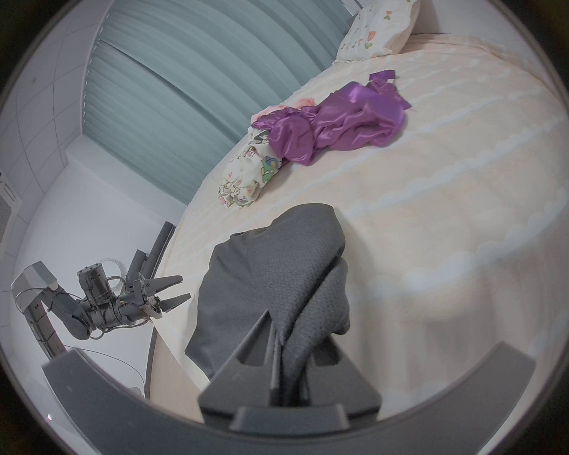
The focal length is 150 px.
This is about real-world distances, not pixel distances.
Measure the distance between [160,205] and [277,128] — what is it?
2900mm

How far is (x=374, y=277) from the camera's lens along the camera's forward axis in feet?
0.347

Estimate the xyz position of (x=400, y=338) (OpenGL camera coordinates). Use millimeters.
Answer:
(76, -73, -72)

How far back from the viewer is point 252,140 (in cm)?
26.9

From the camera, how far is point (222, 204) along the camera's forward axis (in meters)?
0.493

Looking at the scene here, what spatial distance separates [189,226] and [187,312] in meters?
0.571

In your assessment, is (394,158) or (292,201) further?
(292,201)

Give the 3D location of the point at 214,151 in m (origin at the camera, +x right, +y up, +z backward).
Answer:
(-0.845, 0.923, -1.653)

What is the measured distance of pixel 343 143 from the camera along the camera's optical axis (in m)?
0.191

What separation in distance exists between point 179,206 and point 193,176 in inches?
31.83

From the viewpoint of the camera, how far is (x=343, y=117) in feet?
0.529

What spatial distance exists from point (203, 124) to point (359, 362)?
1.995m

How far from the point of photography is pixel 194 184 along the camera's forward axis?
2119mm

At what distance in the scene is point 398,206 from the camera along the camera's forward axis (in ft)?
0.384

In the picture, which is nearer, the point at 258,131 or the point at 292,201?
the point at 292,201

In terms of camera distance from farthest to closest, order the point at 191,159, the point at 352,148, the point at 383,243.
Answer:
1. the point at 191,159
2. the point at 352,148
3. the point at 383,243

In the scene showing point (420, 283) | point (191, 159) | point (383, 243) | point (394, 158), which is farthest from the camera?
point (191, 159)

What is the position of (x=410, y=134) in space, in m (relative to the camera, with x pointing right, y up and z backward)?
(0.152, 0.112, -0.135)

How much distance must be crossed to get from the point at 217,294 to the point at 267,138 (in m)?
0.271

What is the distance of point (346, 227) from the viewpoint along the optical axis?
0.479ft

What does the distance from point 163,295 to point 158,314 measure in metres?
0.438

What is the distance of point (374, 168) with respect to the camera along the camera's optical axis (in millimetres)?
153

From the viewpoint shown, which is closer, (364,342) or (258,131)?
(364,342)
